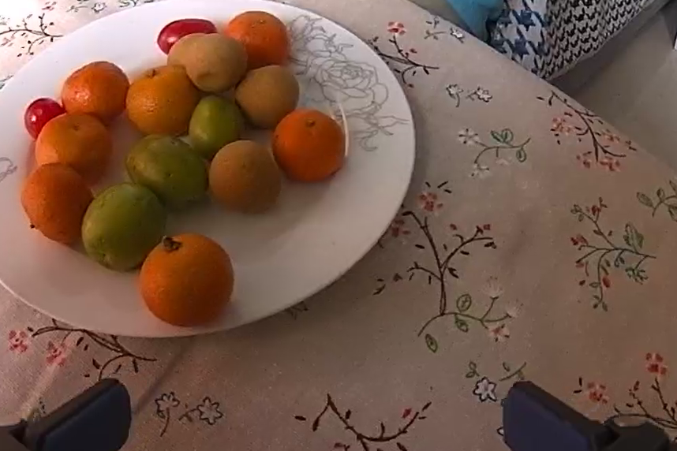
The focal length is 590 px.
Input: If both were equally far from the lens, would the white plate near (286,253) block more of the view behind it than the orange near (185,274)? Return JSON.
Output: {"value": "yes"}
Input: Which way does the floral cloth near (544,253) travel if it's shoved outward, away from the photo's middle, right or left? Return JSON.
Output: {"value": "right"}
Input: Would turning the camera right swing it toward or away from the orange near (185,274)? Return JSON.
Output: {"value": "away from"}
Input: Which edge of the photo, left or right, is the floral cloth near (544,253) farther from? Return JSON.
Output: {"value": "left"}
